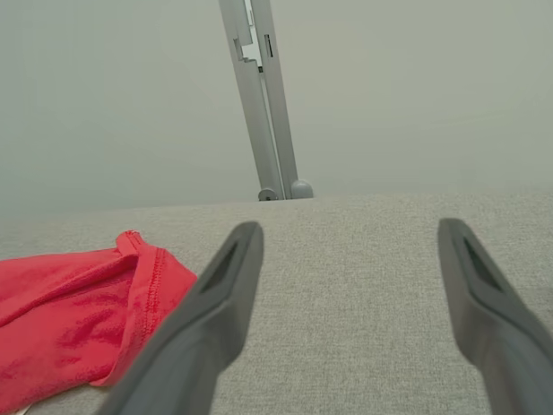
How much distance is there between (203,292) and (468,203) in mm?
390

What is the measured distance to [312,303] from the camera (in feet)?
1.063

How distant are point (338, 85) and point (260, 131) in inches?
6.21

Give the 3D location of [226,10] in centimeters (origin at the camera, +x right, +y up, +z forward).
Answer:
(-7.6, 30.5, 68.9)

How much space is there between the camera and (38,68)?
0.799 m

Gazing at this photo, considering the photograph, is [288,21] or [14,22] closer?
[288,21]

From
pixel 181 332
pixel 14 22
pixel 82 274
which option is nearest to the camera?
pixel 181 332

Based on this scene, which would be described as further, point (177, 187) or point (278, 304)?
point (177, 187)

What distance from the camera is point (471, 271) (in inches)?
3.44

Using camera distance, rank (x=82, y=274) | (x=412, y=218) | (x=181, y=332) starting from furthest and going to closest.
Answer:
(x=412, y=218), (x=82, y=274), (x=181, y=332)

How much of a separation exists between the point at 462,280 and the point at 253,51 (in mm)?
692

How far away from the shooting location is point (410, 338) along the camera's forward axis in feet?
0.911

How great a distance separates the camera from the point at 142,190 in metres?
0.881

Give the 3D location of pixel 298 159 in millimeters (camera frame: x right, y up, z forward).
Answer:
(42, 87, 800)

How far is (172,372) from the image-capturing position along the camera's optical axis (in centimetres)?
7.3

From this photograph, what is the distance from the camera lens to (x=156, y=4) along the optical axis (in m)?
0.706

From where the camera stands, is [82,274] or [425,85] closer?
[82,274]

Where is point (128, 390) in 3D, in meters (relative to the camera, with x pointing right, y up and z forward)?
(-0.022, -0.027, 0.069)

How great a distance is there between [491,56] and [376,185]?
28.5 centimetres

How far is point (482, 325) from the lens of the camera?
0.078 metres

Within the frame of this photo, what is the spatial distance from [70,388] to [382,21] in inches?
23.98

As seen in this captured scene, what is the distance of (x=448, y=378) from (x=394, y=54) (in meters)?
0.552

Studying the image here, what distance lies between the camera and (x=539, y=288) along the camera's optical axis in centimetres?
29.5
